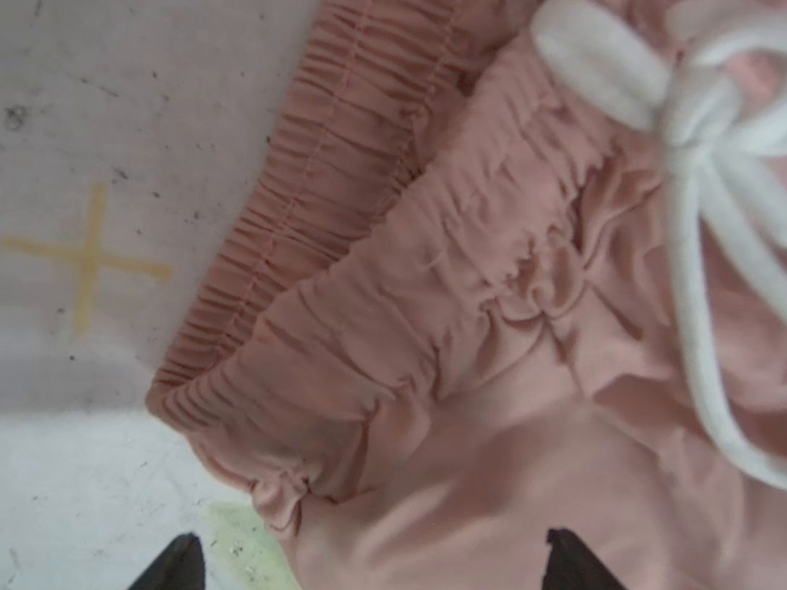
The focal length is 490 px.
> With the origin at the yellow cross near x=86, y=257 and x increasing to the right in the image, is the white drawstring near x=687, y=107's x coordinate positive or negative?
positive
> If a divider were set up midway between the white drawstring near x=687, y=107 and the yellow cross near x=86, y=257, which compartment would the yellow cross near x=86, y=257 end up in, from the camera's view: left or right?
left
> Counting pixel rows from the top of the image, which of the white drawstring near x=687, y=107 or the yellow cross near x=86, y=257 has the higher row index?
the yellow cross
